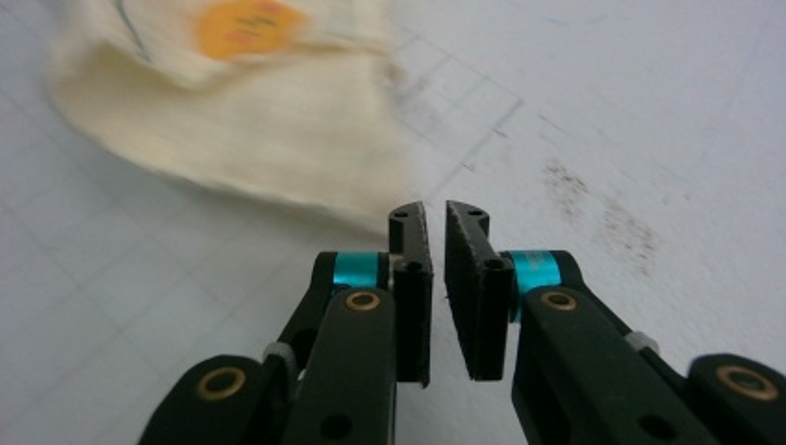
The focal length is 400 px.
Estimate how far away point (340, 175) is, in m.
0.15
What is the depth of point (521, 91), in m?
0.18
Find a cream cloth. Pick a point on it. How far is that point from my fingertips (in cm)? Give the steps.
Where the fingertips would meet: at (424, 245), depth ≈ 11.2 cm
Cream cloth: at (269, 127), depth ≈ 15.1 cm
Ahead = object depth − fingertip depth = 15.1 − 11.2 = 3.9 cm
Right of the fingertips ≈ -5.5 cm
Down from the fingertips ≈ -4.2 cm
Total distance = √(ahead² + right² + down²) = √(3.9² + (-5.5)² + (-4.2)²) = 7.9 cm
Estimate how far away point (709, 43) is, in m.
0.21
